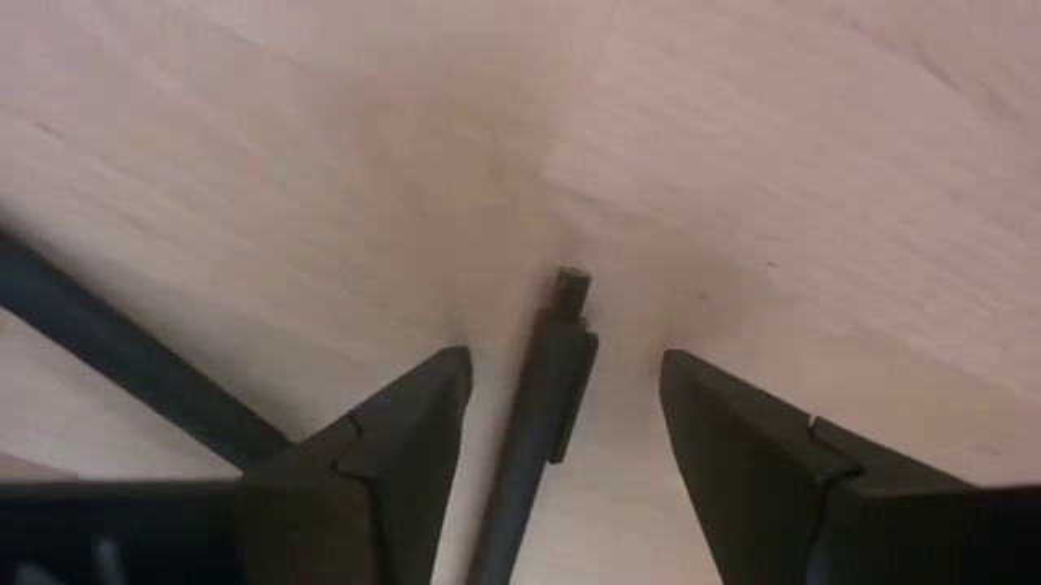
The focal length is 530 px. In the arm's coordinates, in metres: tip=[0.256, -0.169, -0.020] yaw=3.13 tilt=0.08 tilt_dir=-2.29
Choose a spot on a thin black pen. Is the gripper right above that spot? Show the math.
Thin black pen: at (542, 398)
Spot straight below the gripper: (570, 379)
Offset right in the image: about -0.006 m
Offset up in the image: about 0.000 m
Image right, in the arm's axes = (cos(yaw), sin(yaw)) = (cos(3.13), sin(3.13)) = (-1.000, 0.012)
Image up, in the arm's axes = (-sin(yaw), cos(yaw)) = (-0.012, -1.000)
Move = offset right * image right + offset up * image up = -0.006 * (-1.000, 0.012) + 0.000 * (-0.012, -1.000) = (0.006, 0.000) m
Target = tip + move = (0.256, -0.169) + (0.006, 0.000) = (0.262, -0.169) m
Distance to move = sqrt(0.006^2 + 0.000^2) = 0.006 m
Lined up (within 0.02 m)? 0.006 < 0.02, so yes
